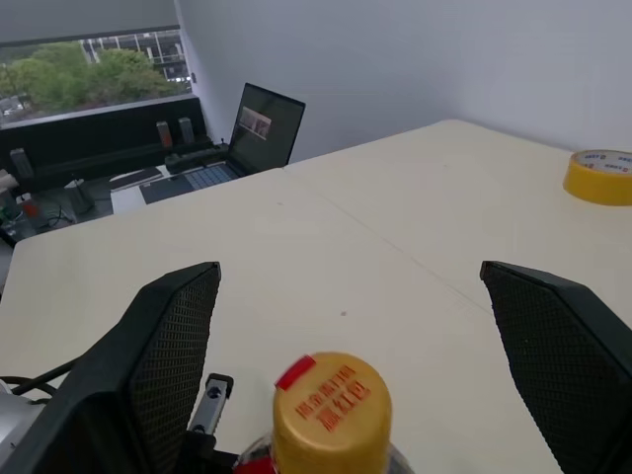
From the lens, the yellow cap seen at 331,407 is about 9.4 centimeters away.
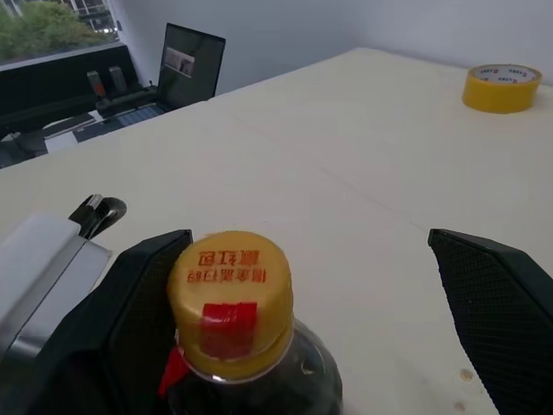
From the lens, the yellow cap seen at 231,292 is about 7.6 centimeters away.
